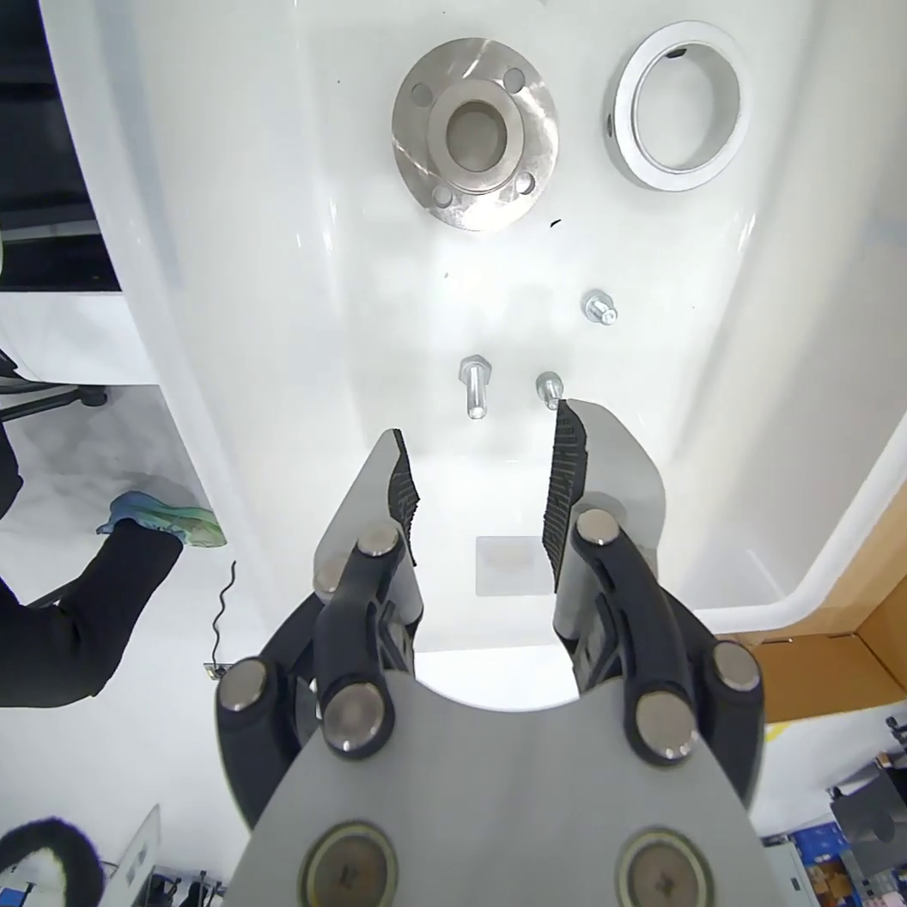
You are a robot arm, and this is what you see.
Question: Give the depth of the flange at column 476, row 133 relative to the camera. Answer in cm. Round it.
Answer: 13

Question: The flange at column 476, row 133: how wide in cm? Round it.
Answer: 5

